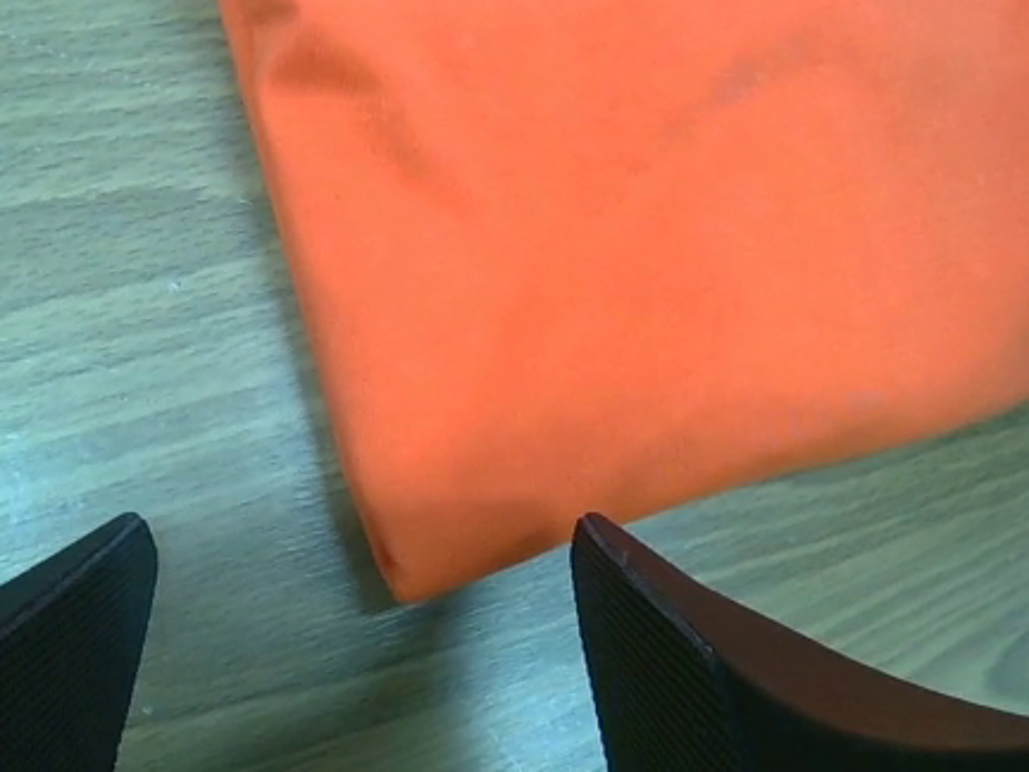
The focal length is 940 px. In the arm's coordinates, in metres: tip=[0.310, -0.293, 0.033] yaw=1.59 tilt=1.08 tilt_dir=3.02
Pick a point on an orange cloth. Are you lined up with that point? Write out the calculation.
Orange cloth: pixel (706, 165)
Where the gripper would land if lowered vertically: (335, 544)
Gap right in the picture ~ 0.065 m
Gap up in the picture ~ 0.070 m
Picture right, in the arm's axes = (cos(yaw), sin(yaw)) = (cos(1.59), sin(1.59)) = (-0.019, 1.000)
Picture up, in the arm's axes = (-sin(yaw), cos(yaw)) = (-1.000, -0.019)
Move = gap right * picture right + gap up * picture up = 0.065 * (-0.019, 1.000) + 0.070 * (-1.000, -0.019) = (-0.071, 0.064) m
Goal = tip + move = (0.310, -0.293) + (-0.071, 0.064) = (0.239, -0.229) m
Distance to move = sqrt((-0.071)**2 + 0.064**2) = 0.096 m
Lined up (within 0.02 m)? 0.096 >= 0.02, so no
